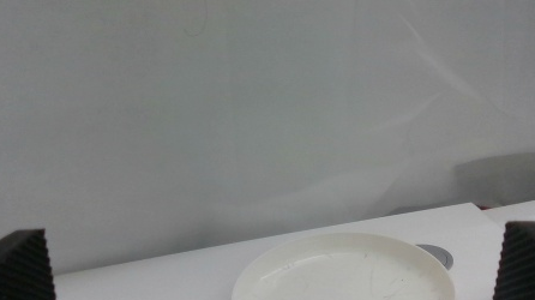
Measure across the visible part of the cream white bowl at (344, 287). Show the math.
Real size ~ 18.9 cm
Edge pixels: (235, 284), (452, 284)
Size in pixels = 452 - 235 = 217 px
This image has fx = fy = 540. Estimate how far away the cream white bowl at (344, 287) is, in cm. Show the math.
Distance from the camera = focal length * real size / size in pixels = 540 * 18.9 / 217 = 47.0 cm
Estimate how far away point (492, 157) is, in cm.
69.1
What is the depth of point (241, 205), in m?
0.632
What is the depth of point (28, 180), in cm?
57.7
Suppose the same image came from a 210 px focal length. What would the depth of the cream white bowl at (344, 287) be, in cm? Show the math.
Distance from the camera = focal length * real size / size in pixels = 210 * 18.9 / 217 = 18.3 cm
